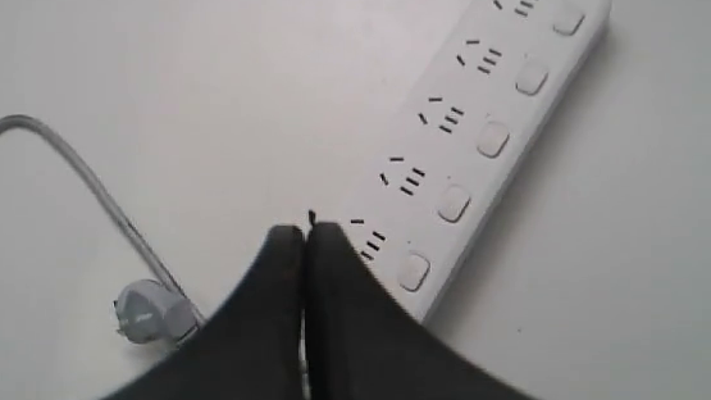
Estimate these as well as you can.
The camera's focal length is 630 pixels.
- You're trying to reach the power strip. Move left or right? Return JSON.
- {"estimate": "right"}
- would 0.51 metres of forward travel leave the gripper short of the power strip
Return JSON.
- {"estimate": false}
